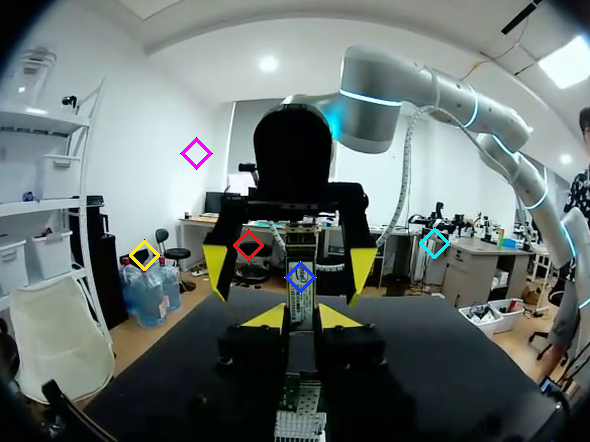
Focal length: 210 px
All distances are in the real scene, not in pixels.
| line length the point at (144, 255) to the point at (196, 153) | 1.63 m |
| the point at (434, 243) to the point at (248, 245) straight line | 1.97 m |
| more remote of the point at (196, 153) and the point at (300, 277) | the point at (196, 153) |
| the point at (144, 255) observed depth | 1.90 m |
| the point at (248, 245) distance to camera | 2.04 m |
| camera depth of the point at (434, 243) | 1.93 m |
